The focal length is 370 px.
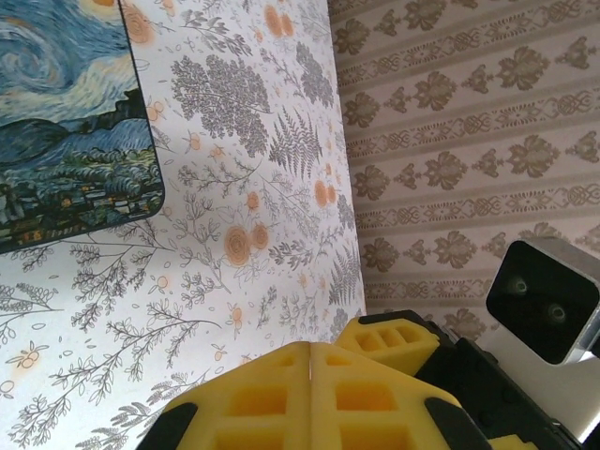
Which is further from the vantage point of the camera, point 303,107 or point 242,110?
point 303,107

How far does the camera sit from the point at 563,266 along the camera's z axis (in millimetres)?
143

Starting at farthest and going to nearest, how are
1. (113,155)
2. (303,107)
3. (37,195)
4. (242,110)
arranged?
(303,107) > (242,110) > (113,155) > (37,195)

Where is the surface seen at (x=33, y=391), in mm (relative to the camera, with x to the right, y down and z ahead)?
(-144, 88, 193)

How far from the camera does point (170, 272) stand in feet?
0.927

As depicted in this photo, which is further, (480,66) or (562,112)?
(480,66)

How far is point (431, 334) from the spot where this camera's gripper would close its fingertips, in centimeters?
10.4

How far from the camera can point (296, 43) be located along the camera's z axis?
0.528 meters

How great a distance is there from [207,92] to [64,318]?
229 mm

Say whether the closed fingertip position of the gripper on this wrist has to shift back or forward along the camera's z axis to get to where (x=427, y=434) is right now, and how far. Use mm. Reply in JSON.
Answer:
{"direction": "back", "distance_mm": 39}

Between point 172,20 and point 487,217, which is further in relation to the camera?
point 487,217

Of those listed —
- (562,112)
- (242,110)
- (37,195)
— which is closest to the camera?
(37,195)

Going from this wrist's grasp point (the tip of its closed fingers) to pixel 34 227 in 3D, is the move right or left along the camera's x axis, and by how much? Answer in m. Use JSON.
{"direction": "left", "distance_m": 0.102}

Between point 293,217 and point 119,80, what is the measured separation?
1.012 ft

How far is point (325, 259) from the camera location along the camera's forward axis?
537 millimetres

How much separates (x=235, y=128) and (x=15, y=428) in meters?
0.290

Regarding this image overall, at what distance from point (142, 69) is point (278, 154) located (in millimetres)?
197

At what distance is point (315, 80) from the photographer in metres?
0.574

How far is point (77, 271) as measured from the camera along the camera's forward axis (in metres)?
0.219

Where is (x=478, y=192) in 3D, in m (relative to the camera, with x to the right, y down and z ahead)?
(0.301, -0.057, 0.624)

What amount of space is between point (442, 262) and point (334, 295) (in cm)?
23.6

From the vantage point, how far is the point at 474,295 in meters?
0.641

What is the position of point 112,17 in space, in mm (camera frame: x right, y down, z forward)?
(-91, -99, 173)

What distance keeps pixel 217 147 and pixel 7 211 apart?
0.232 metres

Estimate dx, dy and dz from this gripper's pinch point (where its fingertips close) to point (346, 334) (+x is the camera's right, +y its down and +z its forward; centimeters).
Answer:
(1.7, 1.4, 6.8)

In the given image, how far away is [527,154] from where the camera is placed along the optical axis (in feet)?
1.925

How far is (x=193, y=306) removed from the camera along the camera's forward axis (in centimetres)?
30.0
